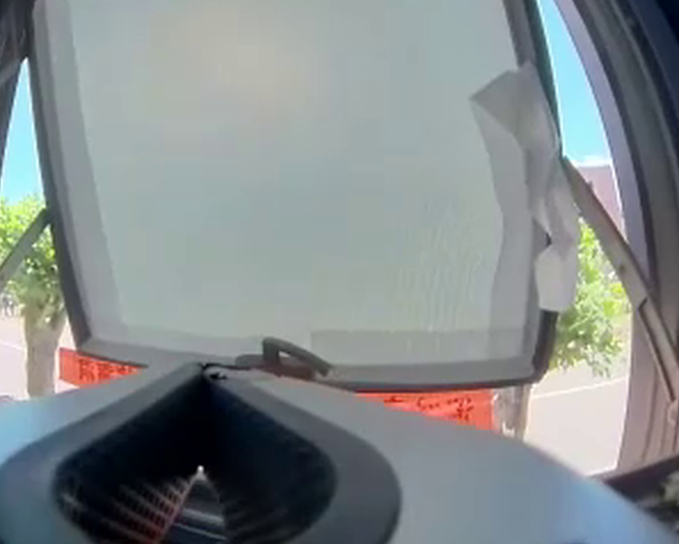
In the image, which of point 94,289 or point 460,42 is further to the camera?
point 94,289

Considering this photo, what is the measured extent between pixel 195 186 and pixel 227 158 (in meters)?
0.069

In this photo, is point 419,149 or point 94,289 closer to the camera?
point 419,149

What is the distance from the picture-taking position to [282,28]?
0.403 m

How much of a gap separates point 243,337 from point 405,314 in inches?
9.81

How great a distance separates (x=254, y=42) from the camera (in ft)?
1.343

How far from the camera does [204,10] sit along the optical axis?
0.389 metres

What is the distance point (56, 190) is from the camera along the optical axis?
462 mm

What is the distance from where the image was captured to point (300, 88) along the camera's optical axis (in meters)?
0.431

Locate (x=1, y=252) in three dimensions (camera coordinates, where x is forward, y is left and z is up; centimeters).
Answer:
(39.2, 54.2, -0.1)

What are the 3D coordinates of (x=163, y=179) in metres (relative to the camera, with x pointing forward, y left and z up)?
(0.478, 0.269, 0.140)

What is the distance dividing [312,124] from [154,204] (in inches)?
11.14

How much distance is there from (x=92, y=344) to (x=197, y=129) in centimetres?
47.8

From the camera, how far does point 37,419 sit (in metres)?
0.057

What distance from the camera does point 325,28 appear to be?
15.93 inches

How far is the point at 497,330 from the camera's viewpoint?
1.739 ft

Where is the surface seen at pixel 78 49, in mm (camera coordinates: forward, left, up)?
(396, 432, 383)

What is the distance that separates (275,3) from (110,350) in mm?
675

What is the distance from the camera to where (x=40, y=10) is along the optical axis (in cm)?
34.1

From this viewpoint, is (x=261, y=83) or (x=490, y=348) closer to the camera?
(x=261, y=83)

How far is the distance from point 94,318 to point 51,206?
24.1cm
